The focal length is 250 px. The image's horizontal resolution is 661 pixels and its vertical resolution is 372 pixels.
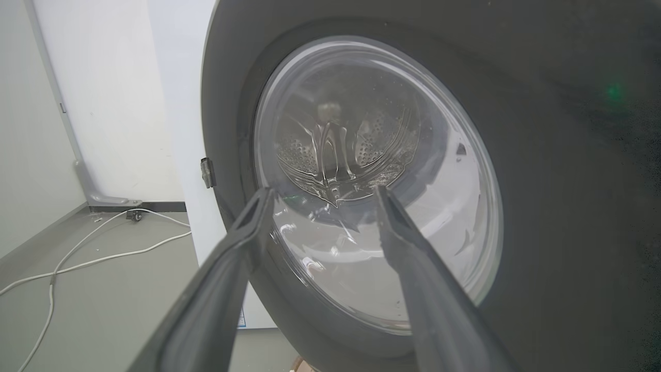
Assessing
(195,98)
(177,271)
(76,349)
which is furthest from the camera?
(177,271)

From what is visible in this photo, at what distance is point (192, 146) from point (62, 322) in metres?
0.684

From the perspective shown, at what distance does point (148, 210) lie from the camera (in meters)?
1.103

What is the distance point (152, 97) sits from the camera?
91.7 cm

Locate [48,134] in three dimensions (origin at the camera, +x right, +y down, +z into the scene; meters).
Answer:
(-0.994, -0.156, 0.850)

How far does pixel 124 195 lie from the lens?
1076mm

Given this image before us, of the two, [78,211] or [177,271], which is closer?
[177,271]

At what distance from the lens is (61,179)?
0.913 metres

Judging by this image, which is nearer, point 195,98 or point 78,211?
point 195,98

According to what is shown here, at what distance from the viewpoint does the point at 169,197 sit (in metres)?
1.097

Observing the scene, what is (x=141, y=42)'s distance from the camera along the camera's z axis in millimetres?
835

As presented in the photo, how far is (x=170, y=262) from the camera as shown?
0.852 meters

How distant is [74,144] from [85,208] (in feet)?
0.921

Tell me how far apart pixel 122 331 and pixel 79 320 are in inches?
5.55

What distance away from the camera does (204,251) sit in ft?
1.651

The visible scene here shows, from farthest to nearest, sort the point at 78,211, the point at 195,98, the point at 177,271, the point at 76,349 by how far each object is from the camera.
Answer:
the point at 78,211
the point at 177,271
the point at 76,349
the point at 195,98

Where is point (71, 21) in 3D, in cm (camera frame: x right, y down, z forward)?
(-85.8, -52.3, 78.8)

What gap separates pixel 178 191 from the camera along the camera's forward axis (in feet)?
3.549

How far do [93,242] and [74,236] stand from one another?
98mm

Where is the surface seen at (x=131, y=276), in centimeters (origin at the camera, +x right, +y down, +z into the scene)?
(-63.0, 31.2, 79.0)

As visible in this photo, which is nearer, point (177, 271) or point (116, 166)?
point (177, 271)

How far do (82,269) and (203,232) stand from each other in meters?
0.684

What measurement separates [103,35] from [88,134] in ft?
1.256
